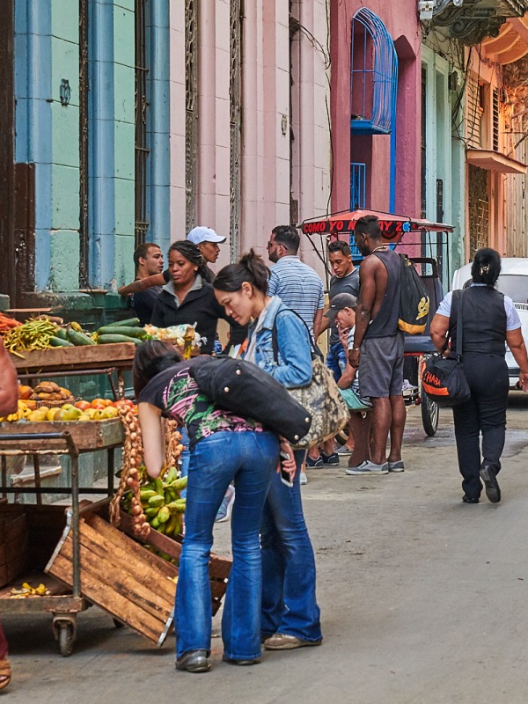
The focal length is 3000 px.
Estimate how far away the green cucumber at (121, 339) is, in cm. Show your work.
Endpoints: (97, 339), (140, 339)
Actual size: about 23.7 cm
Size in pixels = 140 - 97 = 43 px
Depth = focal length * actual size / size in pixels = 3000 * 23.7 / 43 = 1653.5 cm
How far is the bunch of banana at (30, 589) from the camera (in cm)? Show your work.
Endpoints: (10, 594), (50, 590)
Actual size: about 19.4 cm
Size in pixels = sqrt((50 - 10)^2 + (594 - 590)^2) = 40 px
Depth = focal length * actual size / size in pixels = 3000 * 19.4 / 40 = 1455.0 cm
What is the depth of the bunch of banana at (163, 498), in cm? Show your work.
Endpoints: (171, 467), (171, 537)
Actual size: about 35.8 cm
Size in pixels = 537 - 467 = 70 px
Depth = focal length * actual size / size in pixels = 3000 * 35.8 / 70 = 1534.3 cm
